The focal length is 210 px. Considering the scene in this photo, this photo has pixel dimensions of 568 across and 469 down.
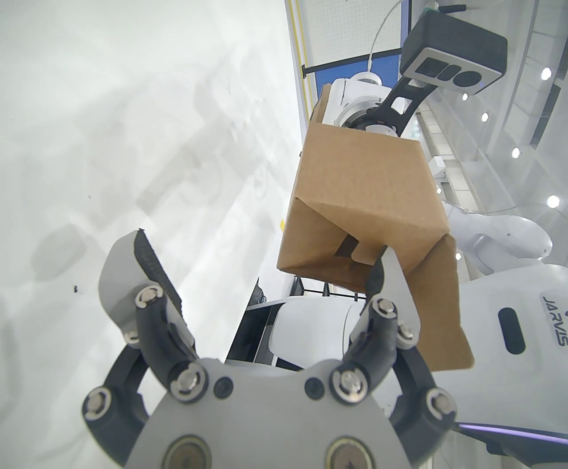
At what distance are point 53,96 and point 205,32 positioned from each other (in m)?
0.201

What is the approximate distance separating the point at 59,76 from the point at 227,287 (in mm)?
279

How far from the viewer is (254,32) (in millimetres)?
332

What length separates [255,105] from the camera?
36.2 cm

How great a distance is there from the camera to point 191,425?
48 mm

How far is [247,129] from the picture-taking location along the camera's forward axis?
344 millimetres

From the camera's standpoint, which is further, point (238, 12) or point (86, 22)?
point (238, 12)

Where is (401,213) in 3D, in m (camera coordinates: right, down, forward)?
(0.066, -0.013, 0.107)

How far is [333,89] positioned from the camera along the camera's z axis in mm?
289

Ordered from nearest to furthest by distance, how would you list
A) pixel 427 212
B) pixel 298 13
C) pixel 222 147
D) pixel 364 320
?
pixel 364 320 → pixel 427 212 → pixel 222 147 → pixel 298 13

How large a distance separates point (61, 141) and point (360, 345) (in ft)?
0.653

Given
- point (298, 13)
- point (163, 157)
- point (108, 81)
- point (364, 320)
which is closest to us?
point (364, 320)

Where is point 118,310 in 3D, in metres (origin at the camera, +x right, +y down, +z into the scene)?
(-0.058, 0.027, 0.079)

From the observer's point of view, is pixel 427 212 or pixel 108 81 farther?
pixel 108 81

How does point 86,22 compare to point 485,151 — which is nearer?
point 86,22

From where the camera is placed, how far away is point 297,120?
0.599 m

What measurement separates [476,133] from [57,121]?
21.979 ft

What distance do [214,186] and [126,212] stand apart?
0.123 m

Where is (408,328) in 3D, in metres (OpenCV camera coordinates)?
(0.053, 0.035, 0.080)

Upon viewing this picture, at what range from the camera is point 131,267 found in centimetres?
8.6

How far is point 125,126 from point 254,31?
1.037 feet

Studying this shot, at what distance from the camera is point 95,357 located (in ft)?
0.495

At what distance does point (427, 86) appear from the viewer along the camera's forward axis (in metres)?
0.185
